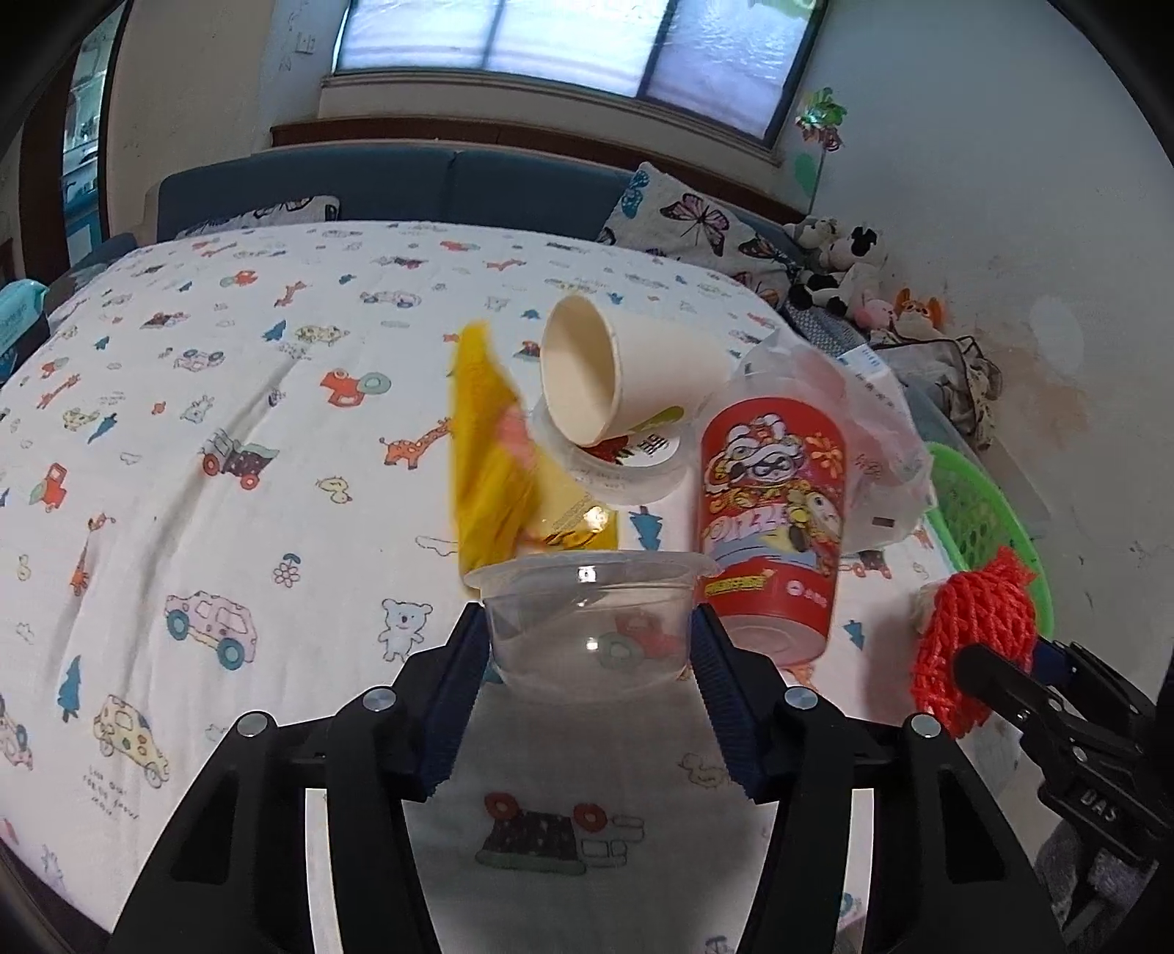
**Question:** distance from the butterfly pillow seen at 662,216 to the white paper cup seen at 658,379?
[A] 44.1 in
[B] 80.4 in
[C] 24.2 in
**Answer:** A

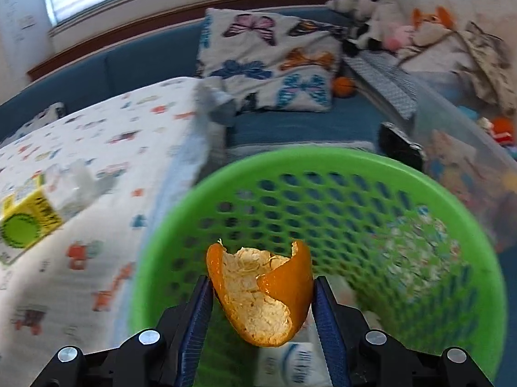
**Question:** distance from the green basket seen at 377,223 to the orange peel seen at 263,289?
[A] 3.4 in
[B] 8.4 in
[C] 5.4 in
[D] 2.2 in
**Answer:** B

